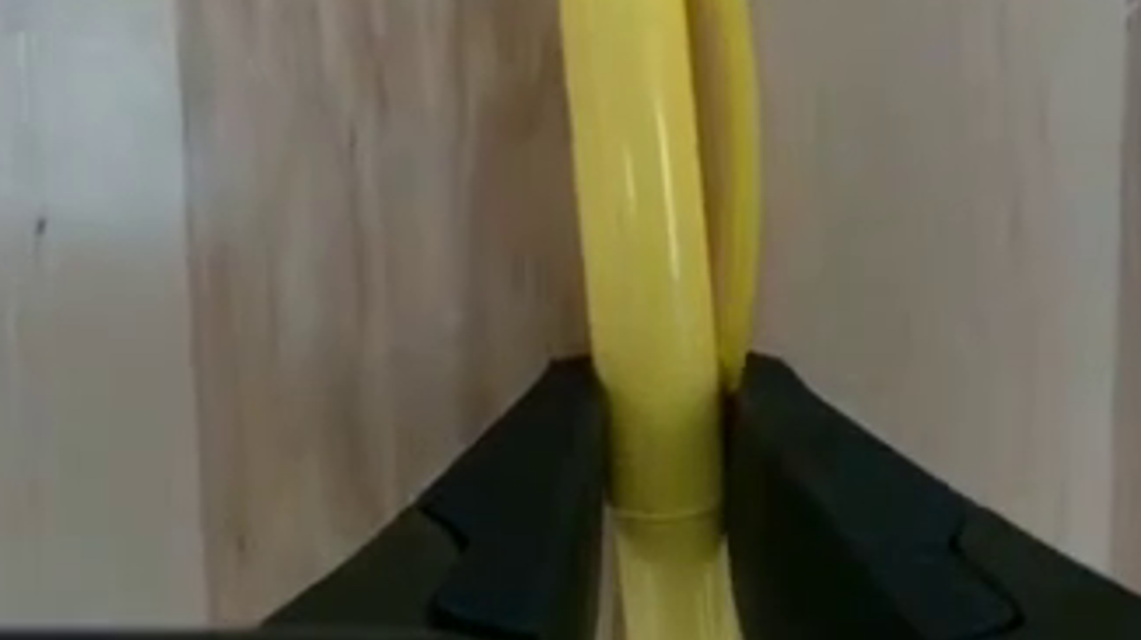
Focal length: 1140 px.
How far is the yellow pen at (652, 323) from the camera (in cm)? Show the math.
Physical span ≈ 1.3 cm
Endpoints: (590, 329), (750, 315)
Span in pixels = √((750 − 590)² + (329 − 315)²) = 161 px
Distance from the camera = focal length × physical span / span in pixels = 1140 × 1.3 / 161 = 9.2 cm
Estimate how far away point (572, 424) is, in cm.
8.7
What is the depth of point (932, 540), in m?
0.07
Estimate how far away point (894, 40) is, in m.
0.08
